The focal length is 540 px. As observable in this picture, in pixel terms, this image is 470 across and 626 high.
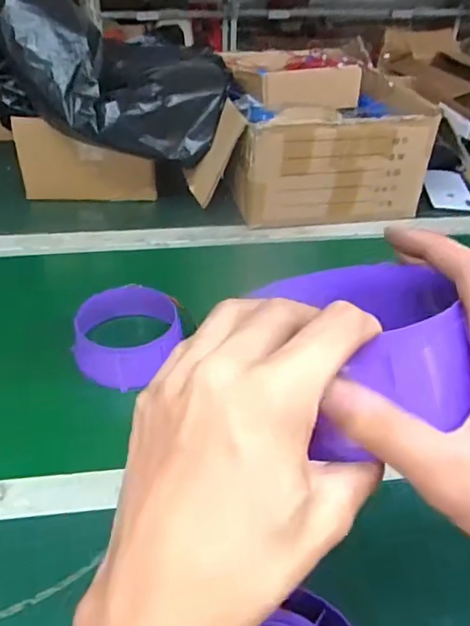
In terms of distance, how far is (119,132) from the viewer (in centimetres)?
74.5

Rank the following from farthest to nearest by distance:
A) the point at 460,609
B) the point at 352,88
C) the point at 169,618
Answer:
the point at 352,88 > the point at 460,609 > the point at 169,618

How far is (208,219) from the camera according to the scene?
2.963ft

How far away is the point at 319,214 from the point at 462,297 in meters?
0.618

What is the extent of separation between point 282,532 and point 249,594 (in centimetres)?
2.1

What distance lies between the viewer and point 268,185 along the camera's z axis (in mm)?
798

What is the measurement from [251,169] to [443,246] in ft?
1.931

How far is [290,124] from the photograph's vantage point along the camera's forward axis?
0.754 m

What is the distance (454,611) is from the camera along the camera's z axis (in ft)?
1.340

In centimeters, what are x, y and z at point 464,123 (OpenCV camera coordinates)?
(43.4, -36.0, 103.3)

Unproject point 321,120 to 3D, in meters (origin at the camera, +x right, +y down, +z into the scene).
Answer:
(0.122, -0.270, 0.760)

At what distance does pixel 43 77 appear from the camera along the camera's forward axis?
716 millimetres

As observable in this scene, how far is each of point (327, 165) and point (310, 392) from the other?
0.664 metres

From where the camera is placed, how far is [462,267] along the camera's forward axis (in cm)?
23.1

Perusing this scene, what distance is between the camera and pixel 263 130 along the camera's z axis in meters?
0.754

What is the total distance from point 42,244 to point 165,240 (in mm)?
190

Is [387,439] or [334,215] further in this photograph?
[334,215]

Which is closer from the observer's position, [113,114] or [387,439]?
[387,439]

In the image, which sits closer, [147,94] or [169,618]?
[169,618]

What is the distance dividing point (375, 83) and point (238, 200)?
1.096 ft

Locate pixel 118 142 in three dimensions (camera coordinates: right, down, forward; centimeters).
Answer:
(-16.4, -24.0, 75.5)

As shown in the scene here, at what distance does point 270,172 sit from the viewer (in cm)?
78.8

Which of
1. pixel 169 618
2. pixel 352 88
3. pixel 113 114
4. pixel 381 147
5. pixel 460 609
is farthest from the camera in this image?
pixel 352 88
